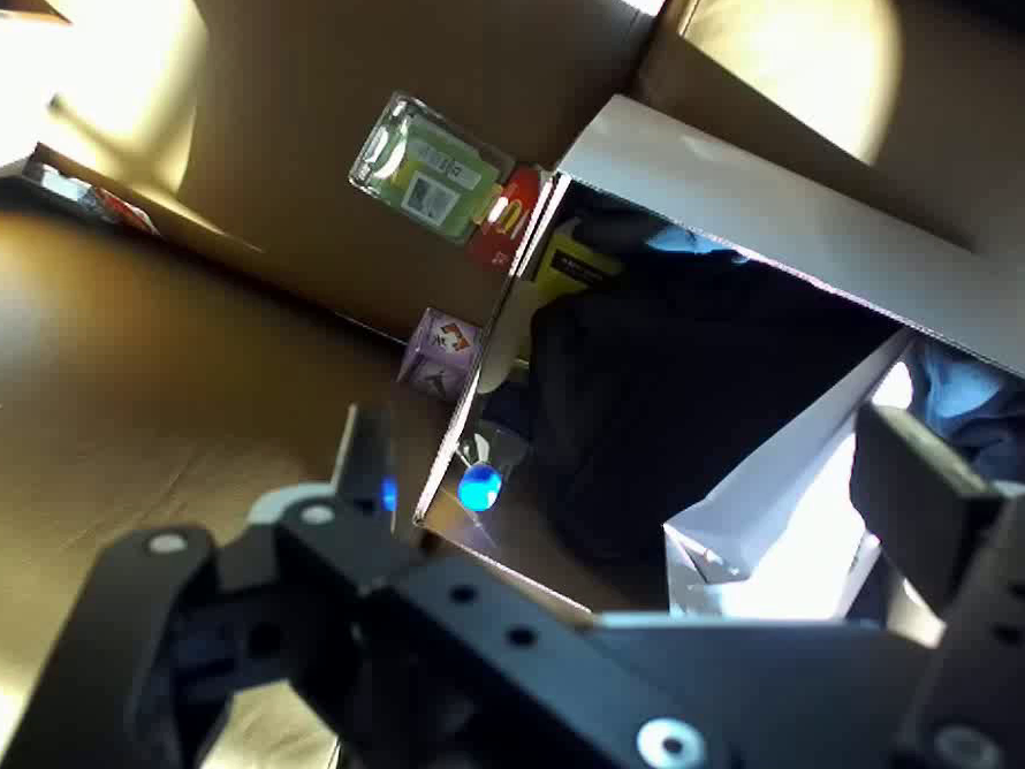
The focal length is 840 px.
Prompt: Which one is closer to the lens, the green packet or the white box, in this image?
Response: white box

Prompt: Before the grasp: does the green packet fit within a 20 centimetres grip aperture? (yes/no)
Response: yes

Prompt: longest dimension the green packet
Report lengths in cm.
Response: 12.5

